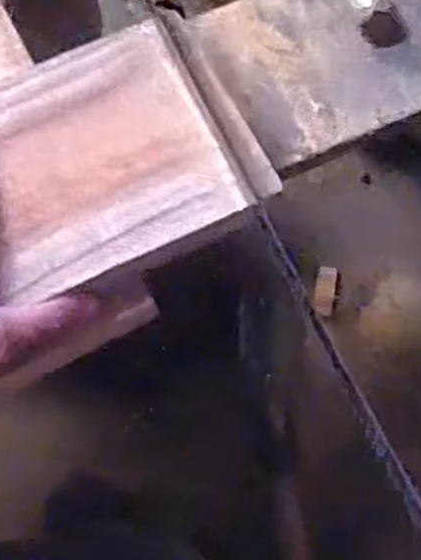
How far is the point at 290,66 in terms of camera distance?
527mm

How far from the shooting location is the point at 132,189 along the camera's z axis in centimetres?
43.8

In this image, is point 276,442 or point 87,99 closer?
point 87,99

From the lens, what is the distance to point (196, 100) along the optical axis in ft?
1.477

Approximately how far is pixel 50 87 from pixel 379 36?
228mm

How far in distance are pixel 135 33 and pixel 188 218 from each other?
12.4 centimetres

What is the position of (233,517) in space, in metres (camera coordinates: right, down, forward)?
(0.027, 0.261, 0.886)

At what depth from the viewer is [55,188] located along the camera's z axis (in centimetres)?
43.7

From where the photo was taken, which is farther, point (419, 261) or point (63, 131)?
point (419, 261)

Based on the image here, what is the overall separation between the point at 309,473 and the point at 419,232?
34.2cm

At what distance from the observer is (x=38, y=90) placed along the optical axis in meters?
0.454

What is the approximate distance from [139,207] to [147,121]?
0.053m

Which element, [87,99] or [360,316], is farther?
[360,316]

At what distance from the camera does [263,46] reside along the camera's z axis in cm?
53.1

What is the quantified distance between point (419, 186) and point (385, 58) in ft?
1.622

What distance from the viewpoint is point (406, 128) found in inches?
38.63

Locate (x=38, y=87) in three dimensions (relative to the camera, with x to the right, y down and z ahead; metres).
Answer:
(-0.100, -0.112, 0.454)

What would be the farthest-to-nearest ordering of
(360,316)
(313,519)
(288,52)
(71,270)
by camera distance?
(360,316) → (313,519) → (288,52) → (71,270)

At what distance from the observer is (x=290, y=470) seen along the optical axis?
86.2 cm

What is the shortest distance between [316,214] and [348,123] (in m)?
0.513

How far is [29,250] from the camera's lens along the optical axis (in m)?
0.430

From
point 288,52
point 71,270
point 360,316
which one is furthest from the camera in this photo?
point 360,316

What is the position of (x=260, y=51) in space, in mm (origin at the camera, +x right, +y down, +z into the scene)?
(35, -159, 530)
